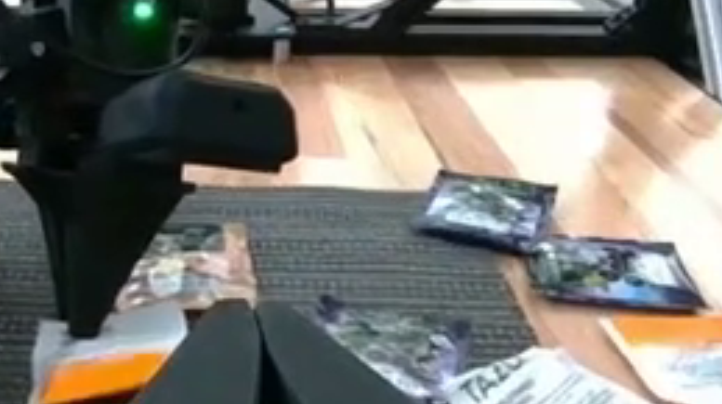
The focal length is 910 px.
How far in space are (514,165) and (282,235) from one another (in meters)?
0.175

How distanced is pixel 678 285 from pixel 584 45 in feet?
1.213

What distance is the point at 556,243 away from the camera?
19.17 inches

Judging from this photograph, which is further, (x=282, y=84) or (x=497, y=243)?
(x=282, y=84)

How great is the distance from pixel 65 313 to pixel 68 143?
0.077 metres

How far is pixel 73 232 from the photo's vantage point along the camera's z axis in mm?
353

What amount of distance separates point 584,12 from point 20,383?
1.984 ft

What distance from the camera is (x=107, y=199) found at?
1.122ft

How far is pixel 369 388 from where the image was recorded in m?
0.080

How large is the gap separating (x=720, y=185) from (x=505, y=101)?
0.162 meters

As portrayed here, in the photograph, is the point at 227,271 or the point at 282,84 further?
the point at 282,84

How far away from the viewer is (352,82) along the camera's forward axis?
0.701 m

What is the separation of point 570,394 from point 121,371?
6.82 inches

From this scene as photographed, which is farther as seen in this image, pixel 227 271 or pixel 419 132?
pixel 419 132

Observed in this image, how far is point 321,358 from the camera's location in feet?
0.285

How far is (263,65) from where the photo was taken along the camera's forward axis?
28.39 inches

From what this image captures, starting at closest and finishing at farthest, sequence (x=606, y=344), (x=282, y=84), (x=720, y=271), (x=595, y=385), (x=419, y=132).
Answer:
1. (x=595, y=385)
2. (x=606, y=344)
3. (x=720, y=271)
4. (x=419, y=132)
5. (x=282, y=84)

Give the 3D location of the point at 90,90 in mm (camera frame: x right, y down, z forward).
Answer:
(-102, -42, 330)

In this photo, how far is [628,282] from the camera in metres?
0.457

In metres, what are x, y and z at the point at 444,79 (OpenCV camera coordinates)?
(0.060, -0.094, 0.720)

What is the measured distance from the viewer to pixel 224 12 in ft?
2.368

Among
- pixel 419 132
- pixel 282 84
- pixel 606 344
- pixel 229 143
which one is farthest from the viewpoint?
pixel 282 84

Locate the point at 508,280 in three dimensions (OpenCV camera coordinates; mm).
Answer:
(68, 37, 454)
